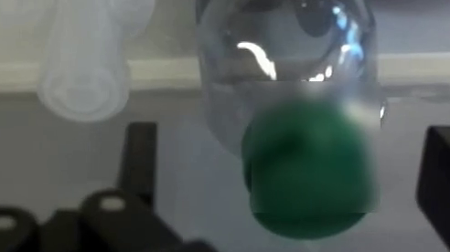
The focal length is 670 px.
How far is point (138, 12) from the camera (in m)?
0.230
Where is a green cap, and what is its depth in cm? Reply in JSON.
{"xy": [308, 173], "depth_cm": 15.6}
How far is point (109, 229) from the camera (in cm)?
11.4
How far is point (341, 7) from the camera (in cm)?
18.0
